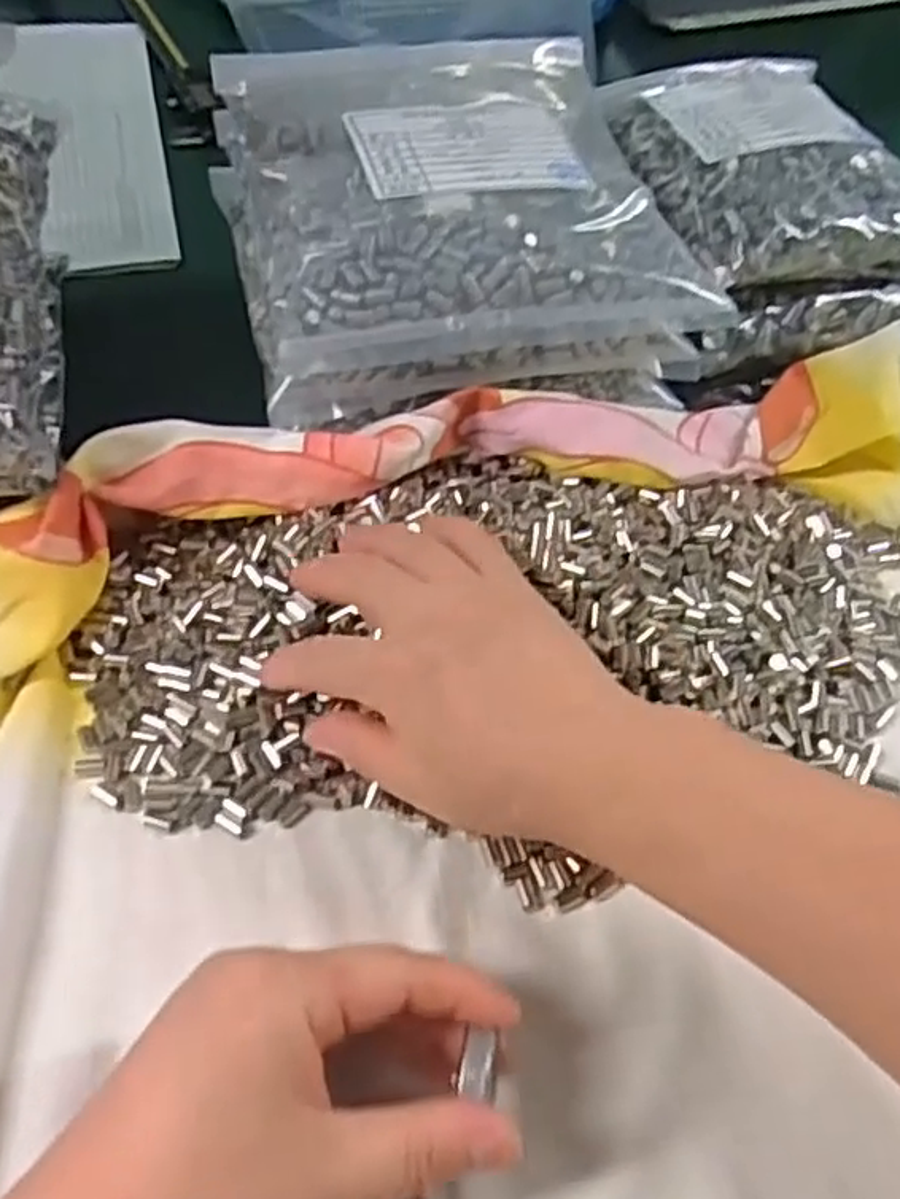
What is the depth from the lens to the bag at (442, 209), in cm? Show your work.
Edge pixels: (253, 329), (732, 302)
Physical span parallel to the image plane ≈ 22.2 cm
Apparent span = √((732 - 253)² + (329 - 302)²) = 480 px
Focal length ≈ 960 px
Distance from the camera = focal length · physical span / apparent span = 960 · 22.2 / 480 = 44.4 cm
